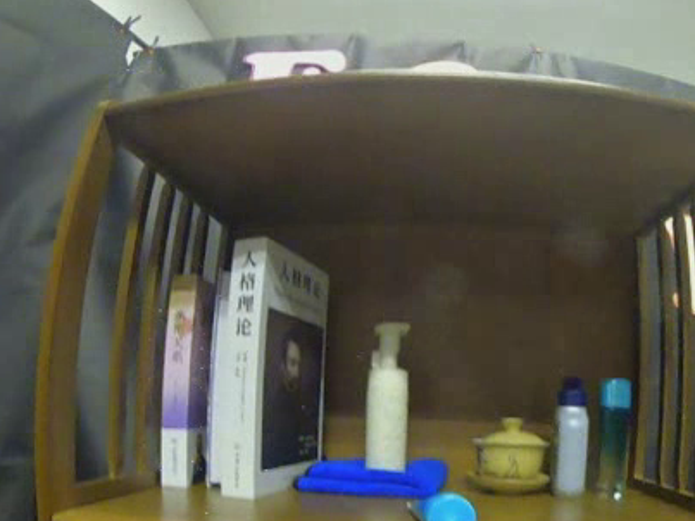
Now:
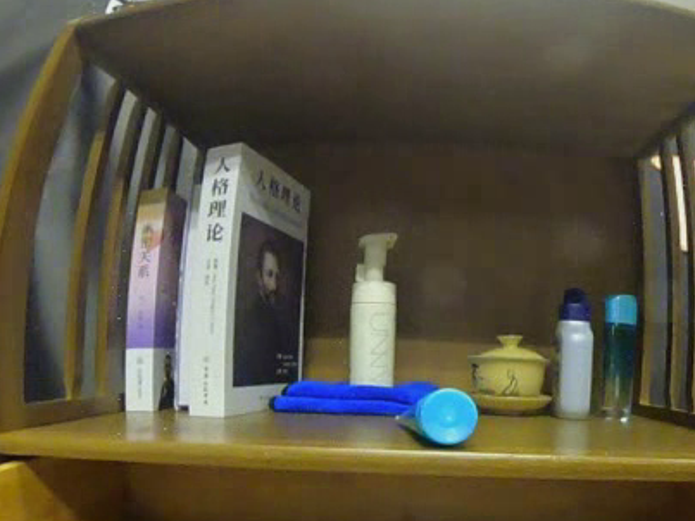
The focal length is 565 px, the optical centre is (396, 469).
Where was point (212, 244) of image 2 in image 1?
[241, 338]
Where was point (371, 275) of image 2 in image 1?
[386, 362]
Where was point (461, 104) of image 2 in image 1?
[469, 192]
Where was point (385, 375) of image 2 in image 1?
[398, 457]
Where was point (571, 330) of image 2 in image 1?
[569, 415]
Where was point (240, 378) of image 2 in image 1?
[267, 462]
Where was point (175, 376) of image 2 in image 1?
[207, 457]
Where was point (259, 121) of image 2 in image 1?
[279, 201]
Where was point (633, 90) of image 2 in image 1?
[631, 177]
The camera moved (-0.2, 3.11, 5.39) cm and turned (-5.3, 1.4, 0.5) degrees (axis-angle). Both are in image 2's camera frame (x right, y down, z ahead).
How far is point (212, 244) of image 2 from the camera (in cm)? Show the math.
Match in image 1: (241, 338)
Lens distortion: too large to triangulate
Depth by eye: about 41.0 cm
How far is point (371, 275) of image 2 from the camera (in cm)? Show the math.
Match in image 1: (386, 362)
Lens distortion: too large to triangulate
Depth by eye: about 52.8 cm
